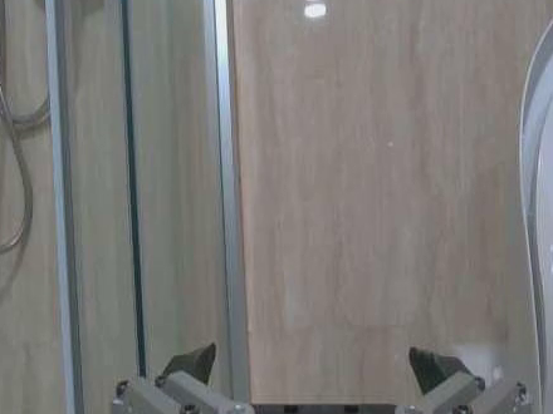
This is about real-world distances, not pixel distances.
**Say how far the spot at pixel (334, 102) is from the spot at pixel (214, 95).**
Approximately 23 centimetres.

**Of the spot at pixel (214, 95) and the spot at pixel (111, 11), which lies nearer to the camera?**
The closer one is the spot at pixel (111, 11).

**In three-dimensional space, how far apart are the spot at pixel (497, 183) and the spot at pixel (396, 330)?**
That's roughly 28 centimetres.

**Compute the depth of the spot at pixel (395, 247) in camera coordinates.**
Roughly 78 centimetres.

